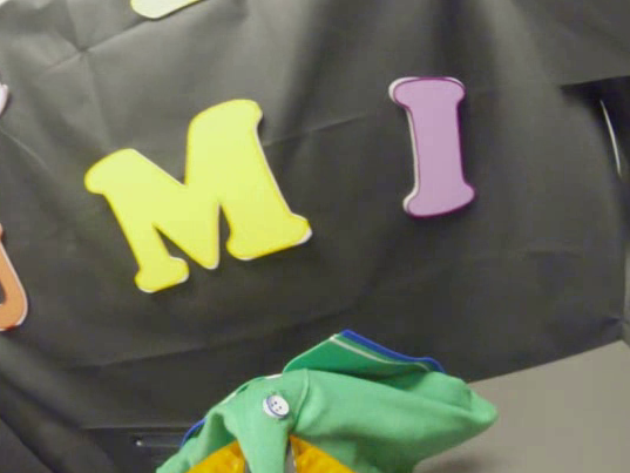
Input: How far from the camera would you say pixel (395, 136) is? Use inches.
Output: Around 24.9 in.
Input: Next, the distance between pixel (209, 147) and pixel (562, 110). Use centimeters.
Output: Around 66.4 cm.
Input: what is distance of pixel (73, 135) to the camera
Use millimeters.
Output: Around 622 mm.
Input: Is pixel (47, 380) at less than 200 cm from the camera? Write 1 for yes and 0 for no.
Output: 1
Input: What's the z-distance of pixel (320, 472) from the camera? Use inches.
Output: Around 4.0 in.
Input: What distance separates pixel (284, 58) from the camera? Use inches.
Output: Around 23.5 in.
